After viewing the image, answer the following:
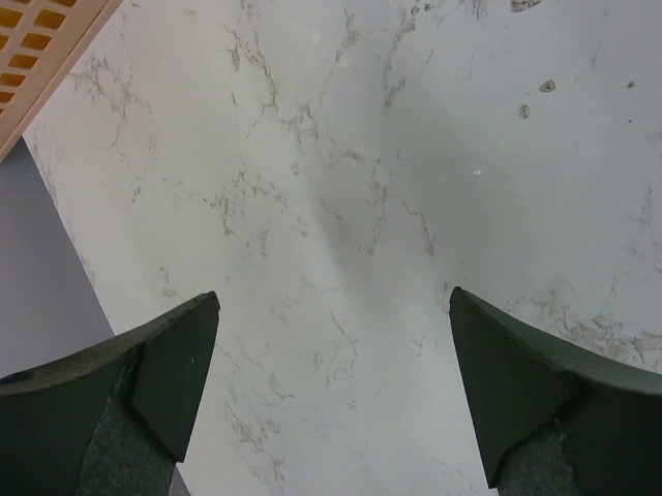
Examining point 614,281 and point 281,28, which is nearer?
point 614,281

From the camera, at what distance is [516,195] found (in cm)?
17.2

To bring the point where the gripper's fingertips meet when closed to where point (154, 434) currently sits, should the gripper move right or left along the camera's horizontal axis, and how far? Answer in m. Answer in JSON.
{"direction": "left", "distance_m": 0.042}

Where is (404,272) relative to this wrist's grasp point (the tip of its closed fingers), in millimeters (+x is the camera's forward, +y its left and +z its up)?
(54, -36, 7)

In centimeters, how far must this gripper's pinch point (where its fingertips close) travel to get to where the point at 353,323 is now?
7.9

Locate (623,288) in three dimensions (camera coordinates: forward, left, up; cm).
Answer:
(16.2, -11.5, -1.6)

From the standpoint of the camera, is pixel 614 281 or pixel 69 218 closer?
pixel 614 281

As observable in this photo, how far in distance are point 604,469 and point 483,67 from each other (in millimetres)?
151

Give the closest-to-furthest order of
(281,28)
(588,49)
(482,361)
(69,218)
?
1. (482,361)
2. (588,49)
3. (281,28)
4. (69,218)

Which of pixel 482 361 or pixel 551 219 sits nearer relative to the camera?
pixel 482 361

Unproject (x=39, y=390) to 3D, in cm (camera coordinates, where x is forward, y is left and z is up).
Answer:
(6.1, 4.6, -2.2)

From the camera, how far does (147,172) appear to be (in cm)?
27.0

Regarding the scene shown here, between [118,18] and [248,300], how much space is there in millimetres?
195

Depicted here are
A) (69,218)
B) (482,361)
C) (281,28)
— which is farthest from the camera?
(69,218)

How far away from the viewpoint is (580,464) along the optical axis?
70mm

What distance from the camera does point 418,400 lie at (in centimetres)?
21.6

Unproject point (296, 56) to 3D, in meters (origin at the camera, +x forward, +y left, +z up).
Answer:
(0.203, 0.020, 0.098)

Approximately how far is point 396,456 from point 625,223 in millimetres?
168

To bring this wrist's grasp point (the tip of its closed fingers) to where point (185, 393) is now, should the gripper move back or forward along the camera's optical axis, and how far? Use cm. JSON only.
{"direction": "back", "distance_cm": 3.3}

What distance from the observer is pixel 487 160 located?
17.4 cm

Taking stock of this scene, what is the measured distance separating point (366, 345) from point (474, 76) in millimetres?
143

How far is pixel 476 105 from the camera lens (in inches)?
6.74

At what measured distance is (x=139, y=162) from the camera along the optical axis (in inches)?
10.68

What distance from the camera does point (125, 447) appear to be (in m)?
0.084

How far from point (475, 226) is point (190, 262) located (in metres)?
0.184

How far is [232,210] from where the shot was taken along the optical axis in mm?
244

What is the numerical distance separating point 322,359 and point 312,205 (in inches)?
3.59
